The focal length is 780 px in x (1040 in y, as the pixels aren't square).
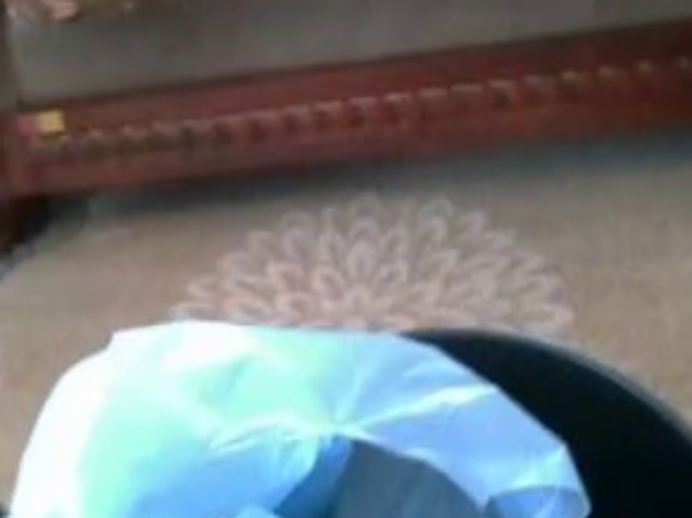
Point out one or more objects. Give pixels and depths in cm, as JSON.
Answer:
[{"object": "bin", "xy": [669, 502], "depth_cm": 32.3}]

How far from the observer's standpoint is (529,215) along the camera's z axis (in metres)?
0.93

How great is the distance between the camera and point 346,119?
2.933 ft

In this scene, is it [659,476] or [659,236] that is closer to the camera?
[659,476]

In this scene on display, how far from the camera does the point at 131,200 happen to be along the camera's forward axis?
3.573ft

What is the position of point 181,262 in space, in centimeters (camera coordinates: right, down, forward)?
(-20.6, 0.4, 96.2)

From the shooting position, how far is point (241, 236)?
0.99 meters

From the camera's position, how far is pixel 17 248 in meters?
1.03

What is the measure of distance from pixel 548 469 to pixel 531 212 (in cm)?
70.1

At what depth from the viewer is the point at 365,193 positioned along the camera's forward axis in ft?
3.34

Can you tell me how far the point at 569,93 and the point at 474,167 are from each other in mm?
183

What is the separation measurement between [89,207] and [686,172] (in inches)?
31.11

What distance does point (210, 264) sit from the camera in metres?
0.95

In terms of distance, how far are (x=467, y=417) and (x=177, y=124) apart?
70.2cm

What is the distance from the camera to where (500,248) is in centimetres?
89.6

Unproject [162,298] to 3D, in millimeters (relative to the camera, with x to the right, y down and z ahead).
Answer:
(-218, 35, 913)

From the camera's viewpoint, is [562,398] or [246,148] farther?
[246,148]

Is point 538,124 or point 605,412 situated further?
point 538,124
